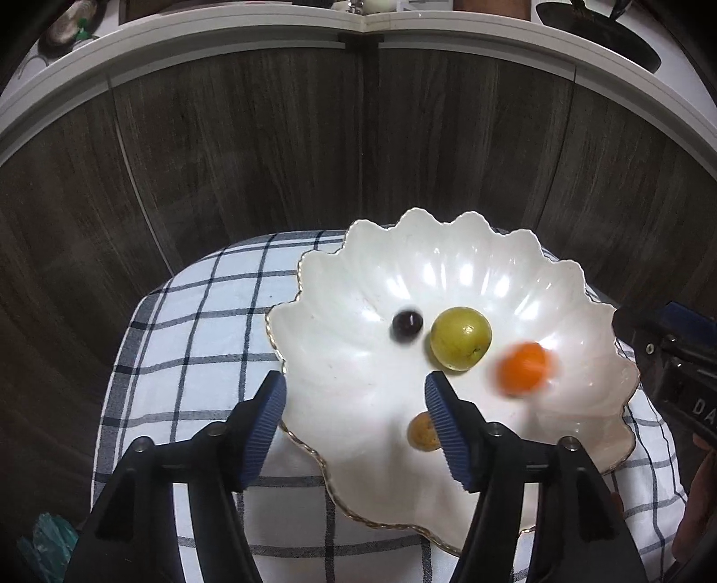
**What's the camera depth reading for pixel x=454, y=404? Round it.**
9 cm

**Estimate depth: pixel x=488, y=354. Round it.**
22 cm

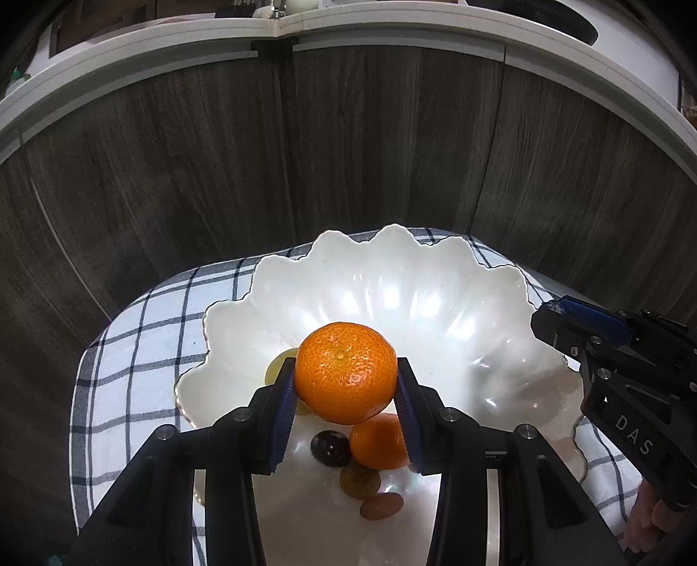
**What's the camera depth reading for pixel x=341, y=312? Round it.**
24 cm

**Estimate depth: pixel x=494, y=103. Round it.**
25 cm

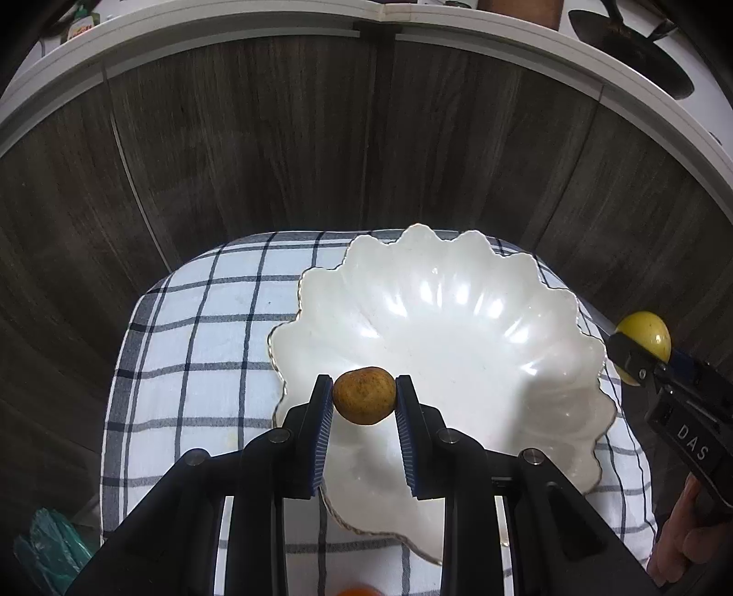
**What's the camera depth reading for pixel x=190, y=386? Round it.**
22 cm

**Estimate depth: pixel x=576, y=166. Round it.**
28 cm

